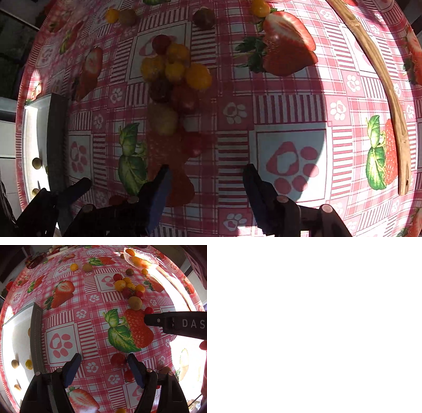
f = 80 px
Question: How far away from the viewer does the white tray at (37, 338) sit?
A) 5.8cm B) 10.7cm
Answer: B

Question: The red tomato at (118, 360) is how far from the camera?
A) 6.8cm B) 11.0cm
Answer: B

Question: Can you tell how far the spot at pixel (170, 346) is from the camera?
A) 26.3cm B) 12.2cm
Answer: B

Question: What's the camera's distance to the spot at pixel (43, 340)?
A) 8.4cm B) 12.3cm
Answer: B

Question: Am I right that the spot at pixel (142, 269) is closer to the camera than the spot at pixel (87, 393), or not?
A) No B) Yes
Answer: A

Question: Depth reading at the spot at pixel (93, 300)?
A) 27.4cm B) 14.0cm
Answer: B

